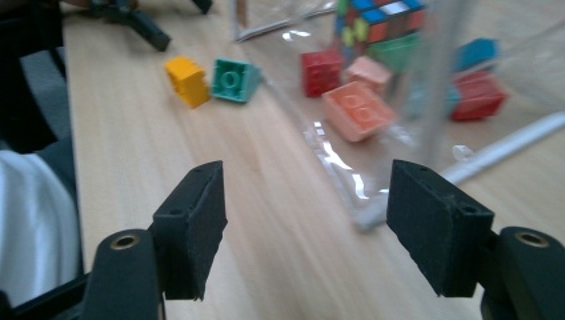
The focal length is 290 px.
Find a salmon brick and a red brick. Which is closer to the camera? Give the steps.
Salmon brick: at (359, 111), depth ≈ 21.0 cm
Red brick: at (323, 71), depth ≈ 23.3 cm
Comparison: 21.0 < 23.3
Answer: salmon brick
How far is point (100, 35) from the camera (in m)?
0.341
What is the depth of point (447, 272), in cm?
7.2
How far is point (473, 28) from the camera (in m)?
0.304
